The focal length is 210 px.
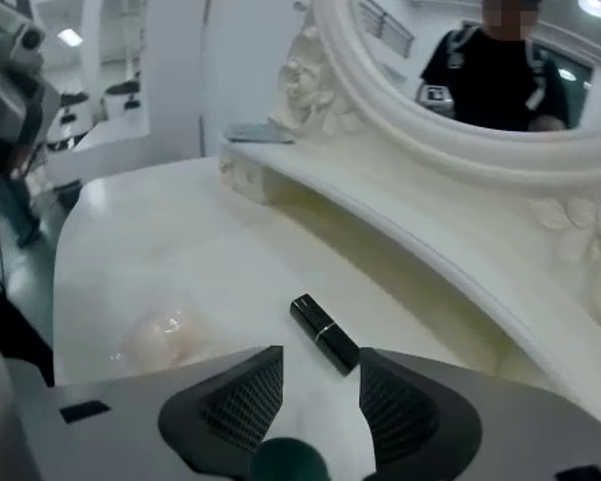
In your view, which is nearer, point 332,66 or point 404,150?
point 404,150

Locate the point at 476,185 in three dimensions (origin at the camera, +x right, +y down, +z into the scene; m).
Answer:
(0.189, -0.062, 0.175)

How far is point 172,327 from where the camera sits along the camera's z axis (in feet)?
0.52

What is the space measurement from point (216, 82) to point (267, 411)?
93.6 centimetres

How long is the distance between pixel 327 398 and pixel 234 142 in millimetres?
346

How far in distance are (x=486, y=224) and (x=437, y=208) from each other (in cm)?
6.0

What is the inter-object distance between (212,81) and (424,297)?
0.97 meters

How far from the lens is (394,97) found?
0.21 meters

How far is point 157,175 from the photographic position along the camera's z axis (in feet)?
1.34

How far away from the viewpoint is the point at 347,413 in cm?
12.0

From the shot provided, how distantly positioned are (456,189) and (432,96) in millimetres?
124

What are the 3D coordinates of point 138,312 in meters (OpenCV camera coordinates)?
(-0.152, 0.065, 0.164)

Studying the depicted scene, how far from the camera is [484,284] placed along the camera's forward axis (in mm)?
112

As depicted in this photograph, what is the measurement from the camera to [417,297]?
0.710 ft

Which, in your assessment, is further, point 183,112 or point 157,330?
point 183,112

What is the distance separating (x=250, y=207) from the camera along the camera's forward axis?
1.097 feet

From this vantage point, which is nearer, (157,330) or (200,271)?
(157,330)

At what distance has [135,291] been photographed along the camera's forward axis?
0.593 ft

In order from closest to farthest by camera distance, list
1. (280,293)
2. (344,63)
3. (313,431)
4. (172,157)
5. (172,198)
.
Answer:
(313,431) < (280,293) < (344,63) < (172,198) < (172,157)

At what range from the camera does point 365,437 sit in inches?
4.16

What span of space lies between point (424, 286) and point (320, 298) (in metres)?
0.14

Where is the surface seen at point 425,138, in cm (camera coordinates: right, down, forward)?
(13.9, -11.8, 19.7)

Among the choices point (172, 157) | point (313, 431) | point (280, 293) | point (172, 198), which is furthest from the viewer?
point (172, 157)
